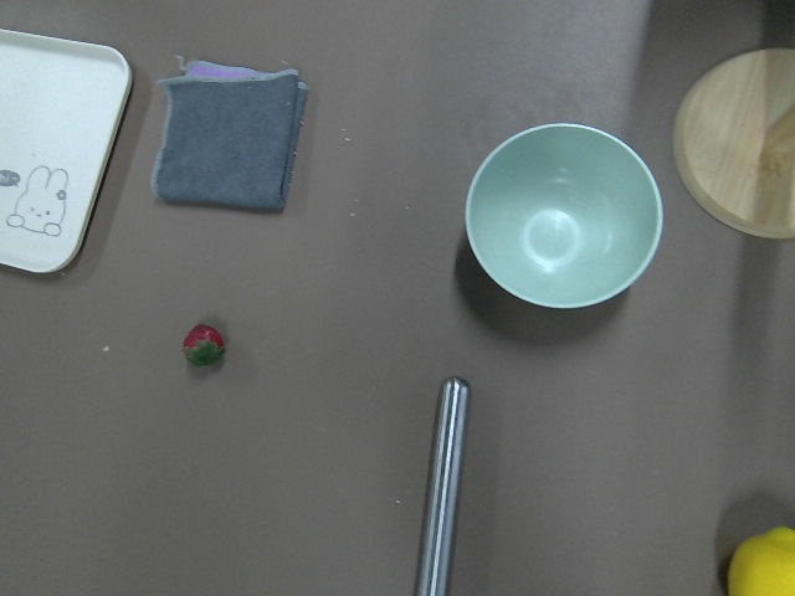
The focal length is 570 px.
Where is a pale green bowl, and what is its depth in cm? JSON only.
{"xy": [564, 205], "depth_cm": 45.5}
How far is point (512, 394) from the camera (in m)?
0.444
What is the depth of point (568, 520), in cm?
42.4
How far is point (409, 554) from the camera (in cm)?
43.6
